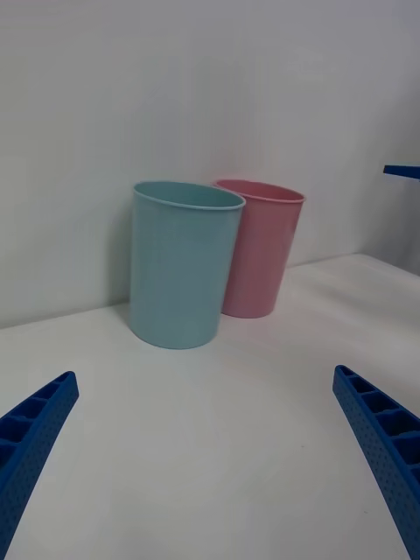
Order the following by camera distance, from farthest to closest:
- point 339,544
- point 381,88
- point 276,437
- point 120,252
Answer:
1. point 381,88
2. point 120,252
3. point 276,437
4. point 339,544

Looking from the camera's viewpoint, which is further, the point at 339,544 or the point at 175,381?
the point at 175,381

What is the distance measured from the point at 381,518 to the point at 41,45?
62.5cm

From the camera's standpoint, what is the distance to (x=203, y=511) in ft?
0.962

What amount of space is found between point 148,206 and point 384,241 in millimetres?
931

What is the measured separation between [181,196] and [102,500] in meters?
0.425

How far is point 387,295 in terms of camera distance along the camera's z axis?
784mm

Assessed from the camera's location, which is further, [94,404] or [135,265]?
[135,265]

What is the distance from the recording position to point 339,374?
0.473 feet

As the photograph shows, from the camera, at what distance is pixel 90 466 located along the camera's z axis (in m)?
0.318

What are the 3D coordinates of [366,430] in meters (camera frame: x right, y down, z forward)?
(0.054, 0.051, 0.116)

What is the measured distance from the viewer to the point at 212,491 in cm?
31.1

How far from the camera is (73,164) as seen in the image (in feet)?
1.568

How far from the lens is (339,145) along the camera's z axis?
2.638 ft

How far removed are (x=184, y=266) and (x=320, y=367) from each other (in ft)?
0.823

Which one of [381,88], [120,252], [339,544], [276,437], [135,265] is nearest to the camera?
[339,544]

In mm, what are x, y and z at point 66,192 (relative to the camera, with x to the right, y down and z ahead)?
(-202, -127, 485)

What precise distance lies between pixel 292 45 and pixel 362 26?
0.214 metres

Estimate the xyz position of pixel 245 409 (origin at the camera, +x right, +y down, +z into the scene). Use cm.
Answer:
(4.4, 15.2, 40.7)

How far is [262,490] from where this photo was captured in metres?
0.319

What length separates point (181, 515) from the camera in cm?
28.8

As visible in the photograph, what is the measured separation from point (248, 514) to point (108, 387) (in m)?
0.208

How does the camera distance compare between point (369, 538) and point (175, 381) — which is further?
point (175, 381)
